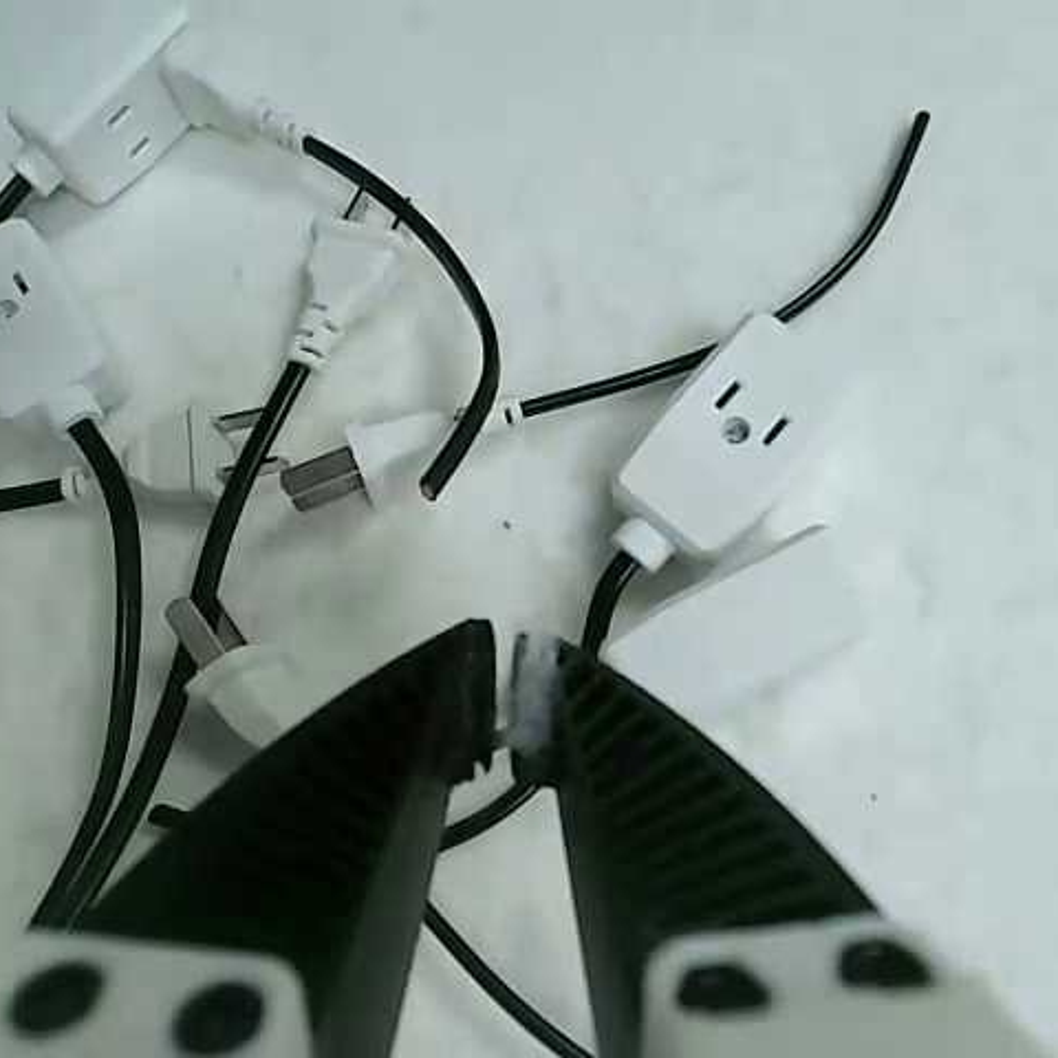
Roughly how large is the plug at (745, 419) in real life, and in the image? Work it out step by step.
Real span ≈ 5.9 cm
Opposite edges: (643, 562), (805, 337)
Apparent span = √((805 − 643)² + (562 − 337)²) = 277 px
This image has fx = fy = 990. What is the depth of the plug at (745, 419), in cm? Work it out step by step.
Depth = focal length × real span ÷ apparent span = 990 × 5.9 ÷ 277 = 21.1 cm
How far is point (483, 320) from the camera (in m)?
0.226
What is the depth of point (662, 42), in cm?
26.3
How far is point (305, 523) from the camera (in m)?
0.226
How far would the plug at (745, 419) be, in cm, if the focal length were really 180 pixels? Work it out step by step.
Depth = focal length × real span ÷ apparent span = 180 × 5.9 ÷ 277 = 3.8 cm
